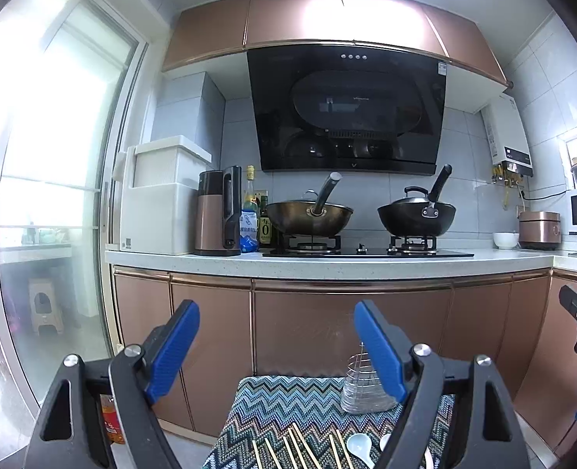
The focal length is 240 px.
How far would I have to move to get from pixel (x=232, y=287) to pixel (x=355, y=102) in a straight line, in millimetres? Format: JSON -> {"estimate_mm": 797}
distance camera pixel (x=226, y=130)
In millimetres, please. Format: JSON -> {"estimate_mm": 1207}
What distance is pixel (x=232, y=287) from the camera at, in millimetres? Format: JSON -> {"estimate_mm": 613}
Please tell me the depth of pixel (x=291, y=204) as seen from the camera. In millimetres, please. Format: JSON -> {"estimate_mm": 756}
